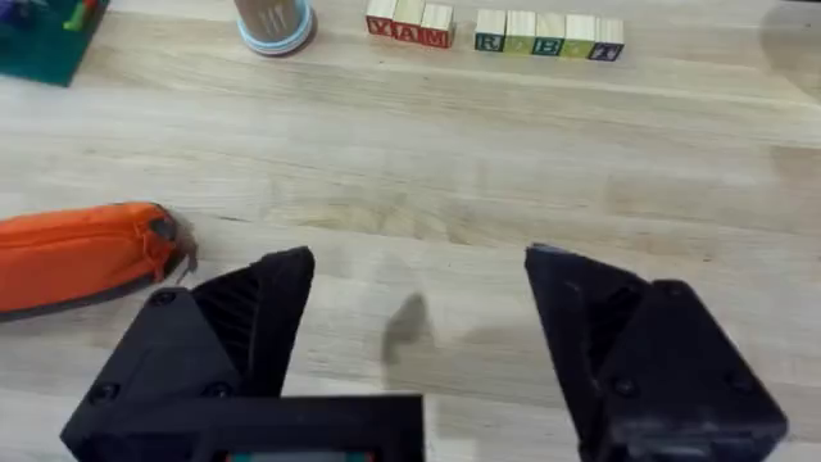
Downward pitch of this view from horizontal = 74 degrees
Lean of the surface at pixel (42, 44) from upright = 88 degrees
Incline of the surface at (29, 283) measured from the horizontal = 64 degrees
